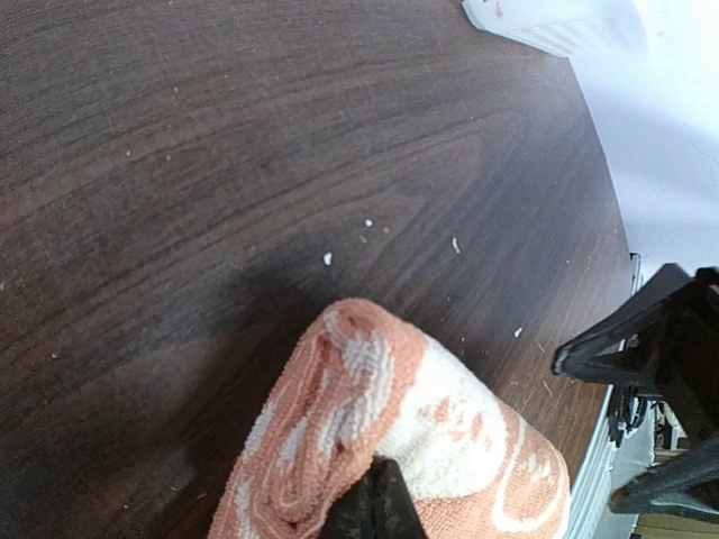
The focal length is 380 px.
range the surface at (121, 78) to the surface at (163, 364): 75 millimeters
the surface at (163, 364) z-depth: 80 millimeters
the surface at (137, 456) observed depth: 72 millimeters
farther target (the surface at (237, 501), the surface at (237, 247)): the surface at (237, 247)
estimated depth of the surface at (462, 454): 94 millimeters
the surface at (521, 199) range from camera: 210 millimeters
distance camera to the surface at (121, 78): 75 millimeters
